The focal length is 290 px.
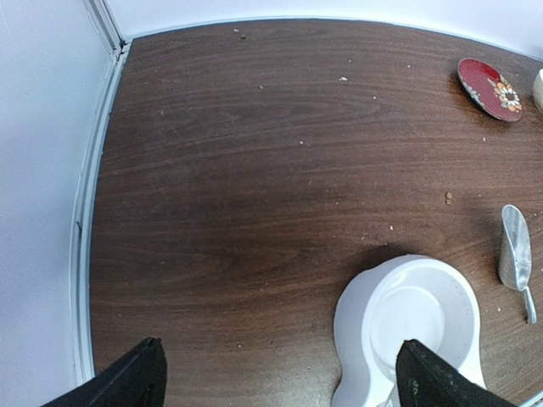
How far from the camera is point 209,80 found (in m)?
0.39

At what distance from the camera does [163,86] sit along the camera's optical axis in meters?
0.39

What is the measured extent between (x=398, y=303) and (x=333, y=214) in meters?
0.12

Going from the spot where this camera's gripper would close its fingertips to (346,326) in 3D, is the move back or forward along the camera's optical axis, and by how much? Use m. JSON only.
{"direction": "forward", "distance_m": 0.163}

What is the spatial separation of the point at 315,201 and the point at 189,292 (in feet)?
0.57

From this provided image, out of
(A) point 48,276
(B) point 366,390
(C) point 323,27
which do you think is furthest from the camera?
(C) point 323,27

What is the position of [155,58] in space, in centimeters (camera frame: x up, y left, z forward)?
(26.1, 21.1, 40.9)

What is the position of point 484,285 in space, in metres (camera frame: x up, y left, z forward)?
(-0.096, -0.266, 0.296)

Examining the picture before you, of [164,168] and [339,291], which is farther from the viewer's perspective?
[164,168]

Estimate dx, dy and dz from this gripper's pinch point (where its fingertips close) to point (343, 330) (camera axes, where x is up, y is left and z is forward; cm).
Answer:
(-6.4, -6.2, 16.7)

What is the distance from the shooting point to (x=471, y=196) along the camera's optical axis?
33.8 centimetres

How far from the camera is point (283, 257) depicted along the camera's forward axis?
305 mm

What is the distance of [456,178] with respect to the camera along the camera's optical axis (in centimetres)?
34.7

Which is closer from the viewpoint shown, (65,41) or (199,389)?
(199,389)

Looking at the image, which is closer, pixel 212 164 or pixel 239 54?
pixel 212 164

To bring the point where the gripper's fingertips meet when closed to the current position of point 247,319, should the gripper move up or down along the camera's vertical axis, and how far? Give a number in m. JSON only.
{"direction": "down", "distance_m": 0.059}

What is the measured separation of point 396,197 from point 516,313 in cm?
24.6

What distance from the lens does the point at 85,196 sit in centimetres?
33.1

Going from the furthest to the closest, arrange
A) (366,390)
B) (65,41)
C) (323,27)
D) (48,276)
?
(323,27), (65,41), (48,276), (366,390)

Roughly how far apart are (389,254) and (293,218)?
120mm

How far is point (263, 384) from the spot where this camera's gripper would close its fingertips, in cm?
20.8

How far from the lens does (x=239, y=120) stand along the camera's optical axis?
14.31 inches

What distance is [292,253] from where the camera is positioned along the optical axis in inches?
12.06

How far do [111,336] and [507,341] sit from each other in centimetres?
49.8

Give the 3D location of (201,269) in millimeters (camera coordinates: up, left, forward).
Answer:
(-62, 84, 297)

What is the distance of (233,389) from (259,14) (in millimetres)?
596

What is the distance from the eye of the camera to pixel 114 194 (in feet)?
1.06
